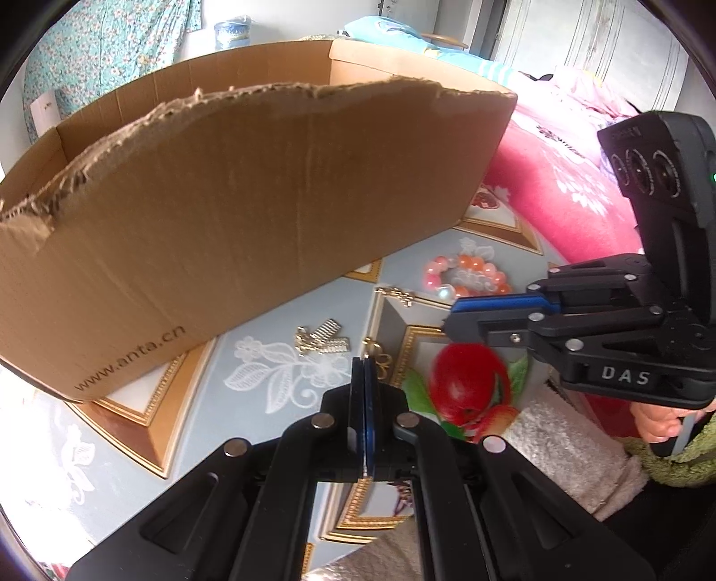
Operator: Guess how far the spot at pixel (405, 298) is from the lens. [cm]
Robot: About 16.2 centimetres.
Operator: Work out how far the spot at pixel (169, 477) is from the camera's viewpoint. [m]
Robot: Its depth is about 0.089 metres.
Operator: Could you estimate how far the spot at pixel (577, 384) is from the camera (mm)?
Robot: Depth: 77 millimetres.
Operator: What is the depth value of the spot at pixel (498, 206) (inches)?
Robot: Roughly 9.4 inches.
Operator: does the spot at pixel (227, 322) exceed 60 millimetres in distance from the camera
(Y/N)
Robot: Y
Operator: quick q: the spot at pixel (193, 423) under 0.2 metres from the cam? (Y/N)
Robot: Y
